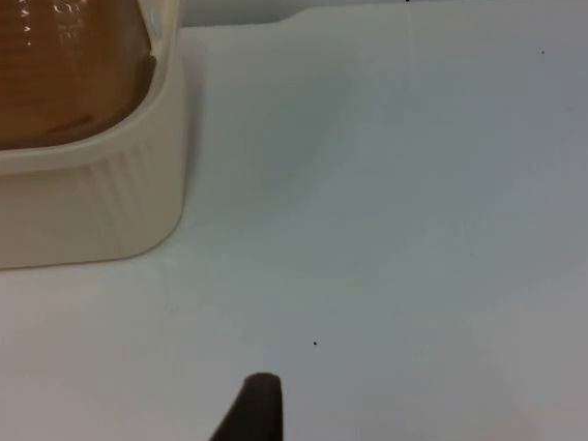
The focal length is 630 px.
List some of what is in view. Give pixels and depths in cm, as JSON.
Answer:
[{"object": "lid", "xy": [49, 63], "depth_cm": 38.9}]

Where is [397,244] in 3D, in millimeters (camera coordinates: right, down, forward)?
(81, 19, 498)

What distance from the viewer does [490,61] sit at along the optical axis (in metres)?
0.653

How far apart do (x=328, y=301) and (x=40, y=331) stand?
0.213 metres

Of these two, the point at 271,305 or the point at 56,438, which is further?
the point at 271,305

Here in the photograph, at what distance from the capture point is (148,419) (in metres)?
0.412

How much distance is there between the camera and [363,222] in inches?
20.36

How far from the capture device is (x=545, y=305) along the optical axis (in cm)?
45.1

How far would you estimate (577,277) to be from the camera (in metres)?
0.465

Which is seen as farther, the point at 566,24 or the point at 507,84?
the point at 566,24

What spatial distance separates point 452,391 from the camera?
41.1cm

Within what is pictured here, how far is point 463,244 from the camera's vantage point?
494 mm

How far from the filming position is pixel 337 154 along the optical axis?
1.886 feet

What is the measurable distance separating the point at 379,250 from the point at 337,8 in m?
0.363

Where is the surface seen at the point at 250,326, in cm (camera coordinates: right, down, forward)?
(-3.2, 7.7, 45.6)

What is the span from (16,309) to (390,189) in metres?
0.313

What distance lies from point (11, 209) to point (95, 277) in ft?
0.283

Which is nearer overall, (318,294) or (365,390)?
(365,390)
